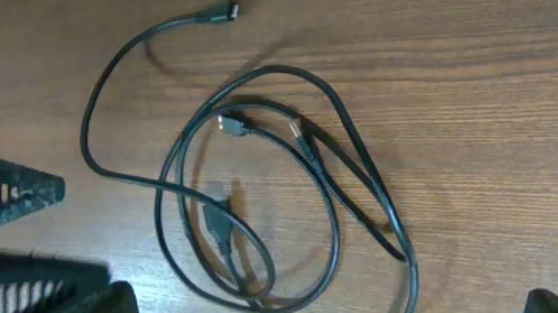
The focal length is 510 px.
Prompt: Please compare point [158, 125] and point [402, 298] and say which is nearer to the camera.
Response: Point [402, 298] is closest.

Prompt: Estimate depth: point [373, 22].
Response: Looks like 34.8 centimetres.

Prompt: Which is the far one, point [395, 229] or point [95, 14]?
Response: Point [95, 14] lies farther out.

